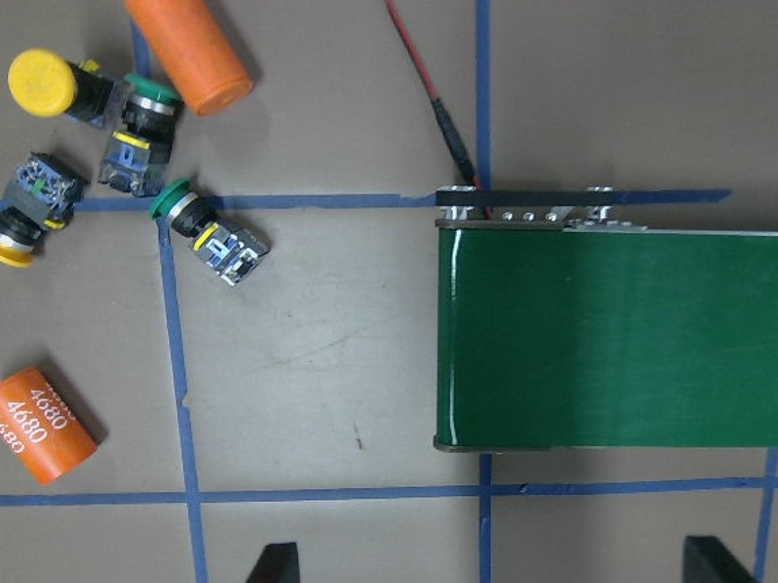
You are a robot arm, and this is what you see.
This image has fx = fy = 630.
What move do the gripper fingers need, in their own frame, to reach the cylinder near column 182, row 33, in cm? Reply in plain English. 17.8 cm to the left, 21.8 cm up and 26.8 cm forward to get there.
